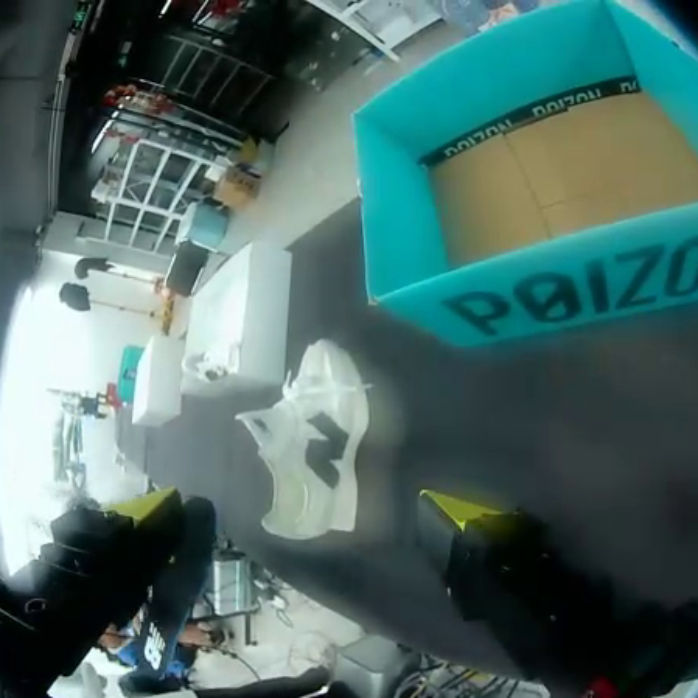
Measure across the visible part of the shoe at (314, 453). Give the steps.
Physical size ~ 22.3 cm
Edges: (297, 376), (332, 531)
Apparent size = sqrt((332 - 297)**2 + (531 - 376)**2) = 159 px
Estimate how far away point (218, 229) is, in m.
3.462
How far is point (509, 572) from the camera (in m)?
0.052
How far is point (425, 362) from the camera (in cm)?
38.4
